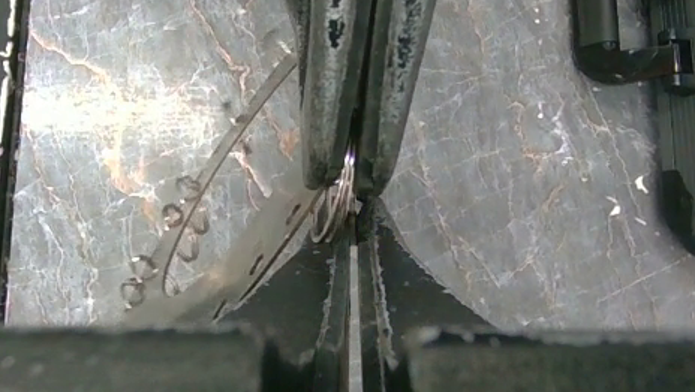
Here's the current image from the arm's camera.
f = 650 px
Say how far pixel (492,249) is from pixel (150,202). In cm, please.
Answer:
18.6 cm
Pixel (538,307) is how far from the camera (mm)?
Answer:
367 mm
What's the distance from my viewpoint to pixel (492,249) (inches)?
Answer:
14.4 in
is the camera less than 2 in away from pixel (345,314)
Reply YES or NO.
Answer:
NO
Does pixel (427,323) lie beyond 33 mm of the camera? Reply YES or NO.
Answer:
YES
